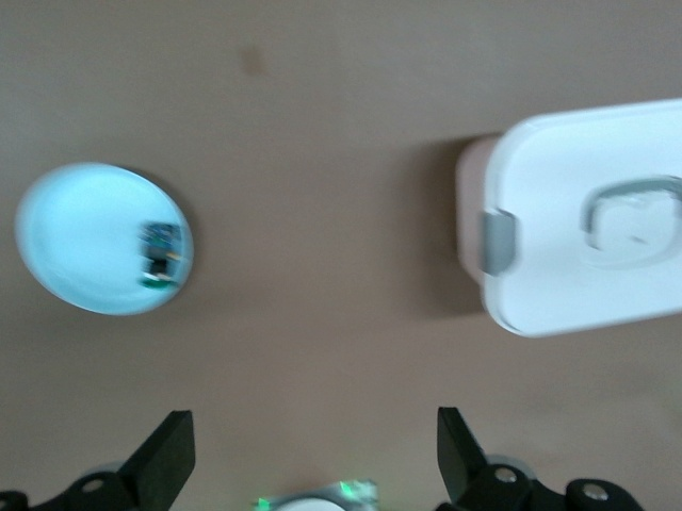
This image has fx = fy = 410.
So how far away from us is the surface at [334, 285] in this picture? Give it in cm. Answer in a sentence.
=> Looking through the camera, the surface at [334, 285] is about 57.1 cm away.
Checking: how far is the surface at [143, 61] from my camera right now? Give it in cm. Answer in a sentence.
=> The surface at [143, 61] sits 46.0 cm from the camera.
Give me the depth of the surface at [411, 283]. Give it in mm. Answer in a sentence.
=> From where the picture was taken, the surface at [411, 283] is about 587 mm away.
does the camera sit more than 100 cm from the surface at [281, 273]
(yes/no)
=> No.
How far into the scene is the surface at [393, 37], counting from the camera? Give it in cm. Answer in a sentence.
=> The surface at [393, 37] has a depth from the camera of 49.1 cm.
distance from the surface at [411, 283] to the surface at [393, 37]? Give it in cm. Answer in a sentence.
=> Measured point to point, the surface at [411, 283] and the surface at [393, 37] are 31.7 cm apart.
